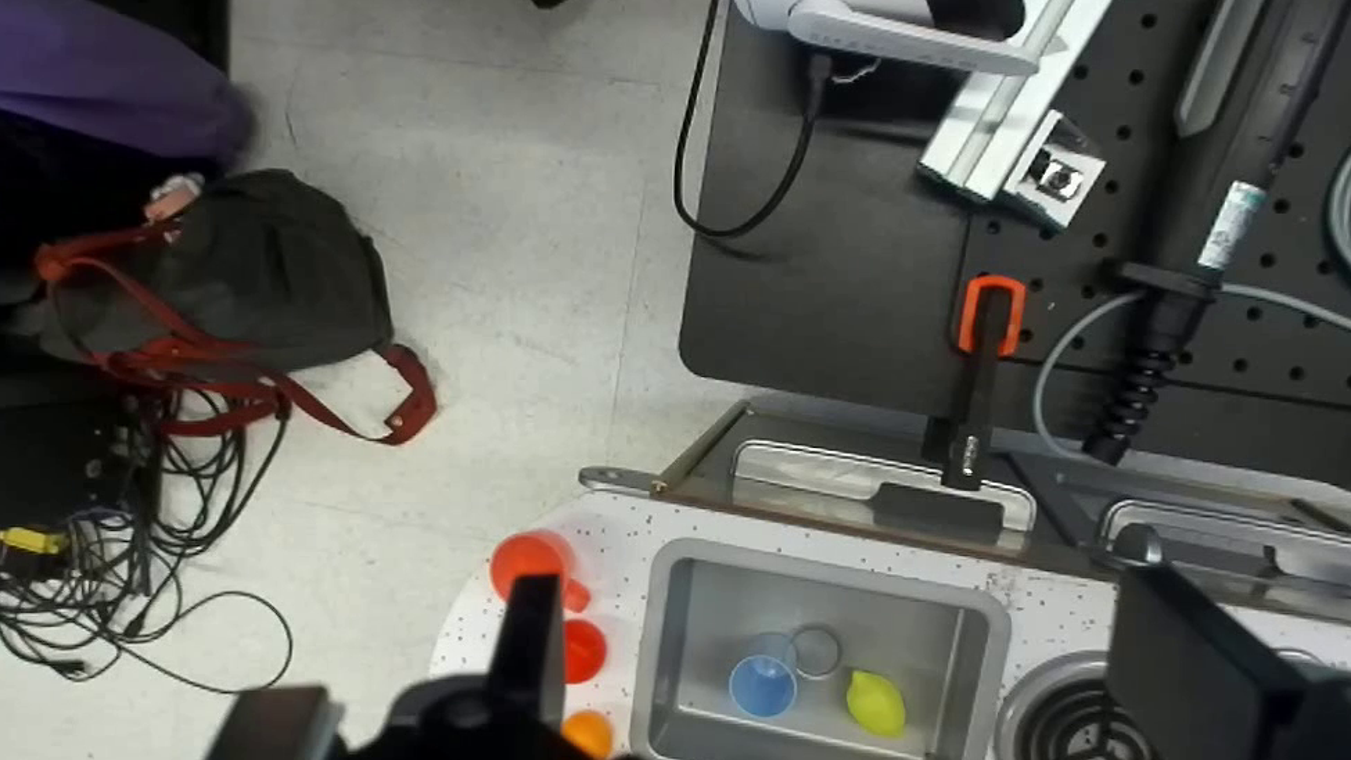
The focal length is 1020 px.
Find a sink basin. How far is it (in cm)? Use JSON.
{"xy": [920, 631], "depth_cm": 77.6}
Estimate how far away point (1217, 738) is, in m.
0.13
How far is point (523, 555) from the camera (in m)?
0.72
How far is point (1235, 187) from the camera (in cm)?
45.5
